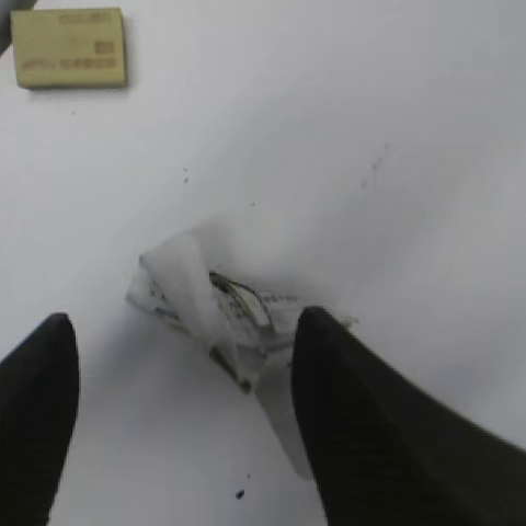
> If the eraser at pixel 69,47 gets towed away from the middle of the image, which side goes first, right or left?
left
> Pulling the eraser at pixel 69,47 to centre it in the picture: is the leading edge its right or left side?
right
